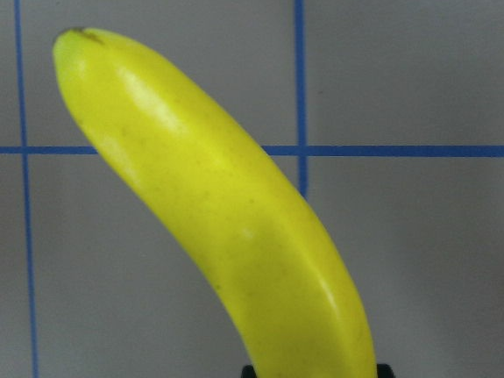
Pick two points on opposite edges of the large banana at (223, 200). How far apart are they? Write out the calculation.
Physical size ≈ 4.0 cm
Endpoints: (175, 236), (274, 164)
Size in pixels = √((274 - 175)² + (236 - 164)²) = 122 px
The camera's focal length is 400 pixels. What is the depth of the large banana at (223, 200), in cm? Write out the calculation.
Distance from the camera = focal length × physical size / size in pixels = 400 × 4.0 / 122 = 13.1 cm
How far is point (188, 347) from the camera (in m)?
0.468
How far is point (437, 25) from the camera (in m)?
0.352
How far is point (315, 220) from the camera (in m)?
0.135
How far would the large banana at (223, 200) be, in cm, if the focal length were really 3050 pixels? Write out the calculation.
Distance from the camera = focal length × physical size / size in pixels = 3050 × 4.0 / 122 = 100.0 cm
